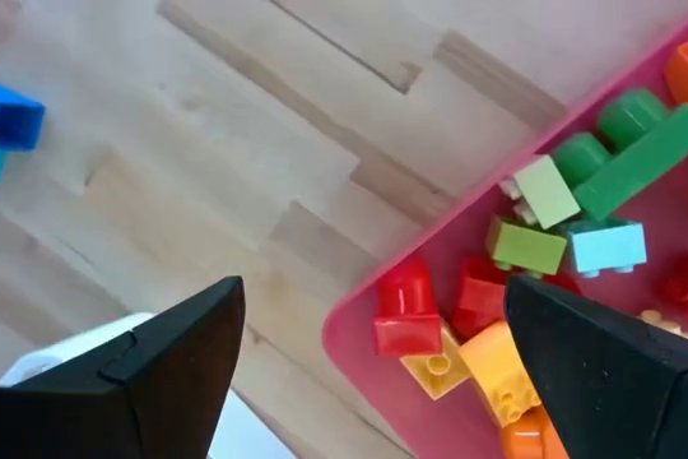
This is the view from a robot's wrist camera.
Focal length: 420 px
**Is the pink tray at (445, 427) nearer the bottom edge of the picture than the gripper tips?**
yes

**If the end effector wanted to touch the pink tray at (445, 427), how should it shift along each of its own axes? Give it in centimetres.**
right: 5.2 centimetres; down: 15.6 centimetres; forward: 10.7 centimetres

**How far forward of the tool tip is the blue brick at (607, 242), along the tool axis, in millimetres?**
approximately 89 millimetres

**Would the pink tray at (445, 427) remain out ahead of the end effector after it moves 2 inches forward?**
yes

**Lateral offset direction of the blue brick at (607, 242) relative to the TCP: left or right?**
right

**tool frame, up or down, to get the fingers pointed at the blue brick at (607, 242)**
down

